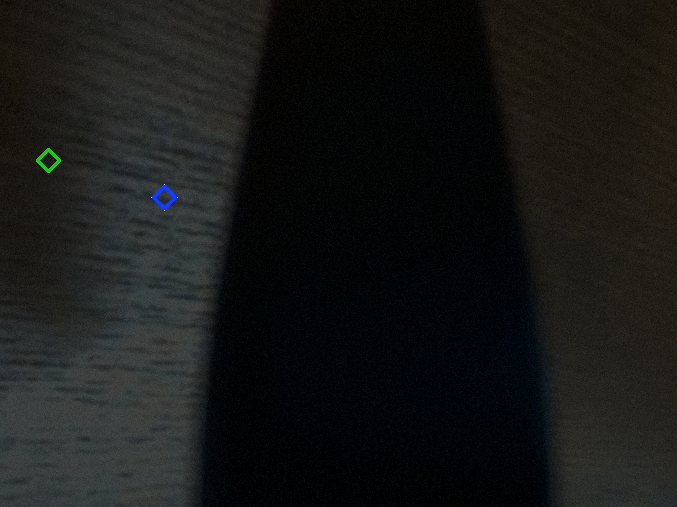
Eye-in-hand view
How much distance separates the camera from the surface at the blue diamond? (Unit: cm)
14.7cm

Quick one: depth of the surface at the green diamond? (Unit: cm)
13.3cm

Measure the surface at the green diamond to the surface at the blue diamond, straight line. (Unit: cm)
1.9cm

